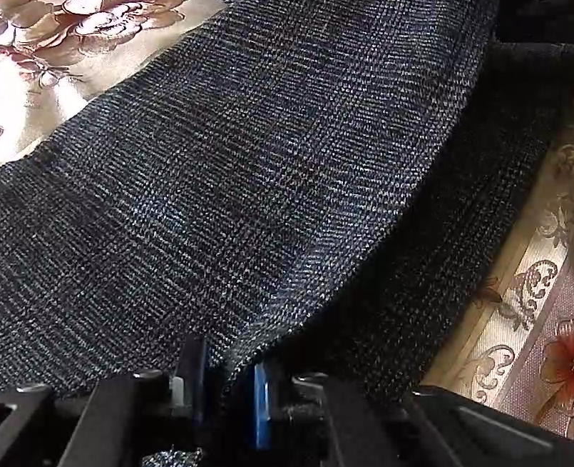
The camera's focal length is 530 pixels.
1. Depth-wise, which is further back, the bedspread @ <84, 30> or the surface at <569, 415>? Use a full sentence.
Of the bedspread @ <84, 30> and the surface at <569, 415>, the one sitting further away is the bedspread @ <84, 30>.
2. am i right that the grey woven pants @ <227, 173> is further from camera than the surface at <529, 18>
no
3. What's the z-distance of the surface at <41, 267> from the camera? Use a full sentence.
The surface at <41, 267> has a depth from the camera of 17.2 centimetres.
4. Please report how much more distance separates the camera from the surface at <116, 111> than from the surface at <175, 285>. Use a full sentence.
The front-to-back separation from the surface at <175, 285> back to the surface at <116, 111> is 5.4 centimetres.
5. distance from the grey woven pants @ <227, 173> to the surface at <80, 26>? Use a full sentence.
The Euclidean distance from the grey woven pants @ <227, 173> to the surface at <80, 26> measures 22.5 centimetres.
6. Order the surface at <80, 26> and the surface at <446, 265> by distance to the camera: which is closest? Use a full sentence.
Of the two, the surface at <80, 26> and the surface at <446, 265>, the one nearest the camera is the surface at <446, 265>.
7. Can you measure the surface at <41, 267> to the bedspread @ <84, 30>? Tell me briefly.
Straight-line distance, the surface at <41, 267> to the bedspread @ <84, 30>: 22.1 centimetres.
